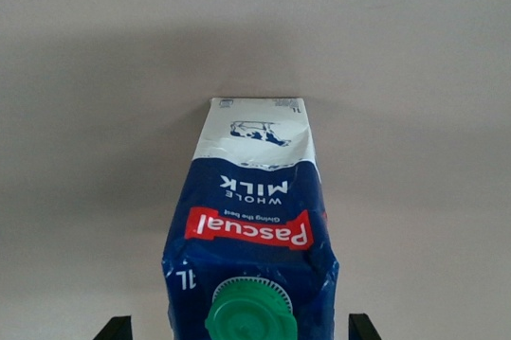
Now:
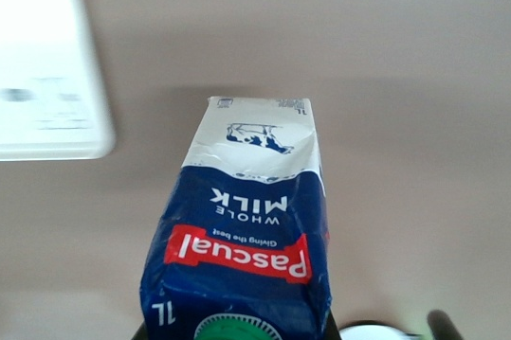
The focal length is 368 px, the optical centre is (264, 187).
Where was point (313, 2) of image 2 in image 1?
[16, 33]
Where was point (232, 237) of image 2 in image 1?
moved
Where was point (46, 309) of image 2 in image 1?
out of view
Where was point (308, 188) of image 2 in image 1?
moved
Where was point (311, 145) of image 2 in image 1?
moved
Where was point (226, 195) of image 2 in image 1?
moved
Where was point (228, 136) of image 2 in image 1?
moved
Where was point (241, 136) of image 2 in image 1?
moved
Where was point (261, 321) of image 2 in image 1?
moved
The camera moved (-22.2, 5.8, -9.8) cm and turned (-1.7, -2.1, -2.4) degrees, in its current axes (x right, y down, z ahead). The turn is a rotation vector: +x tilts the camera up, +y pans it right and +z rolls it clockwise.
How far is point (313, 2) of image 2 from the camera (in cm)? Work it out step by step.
In image 1: (16, 33)
Lens distortion: small
Without the rotation = (16, 33) rotated by (1.7, 2.1, 2.4) degrees = (39, 14)
Parallax in x = 39 − 313 = -274 px
Pixels from centre = 39 − 264 = -225 px
Depth = (focal length × move right − pixels from centre × move ahead) / parallax = (368 × (-22.2) − (-225) × (-9.8)) / (-274) = (-8169.6 − 2205) / (-274) = -10374.6 / (-274) = 37.9 cm
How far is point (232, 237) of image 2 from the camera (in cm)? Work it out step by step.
In image 1: it moved, so can't triangulate
Depth by eye ≈ 12.6 cm
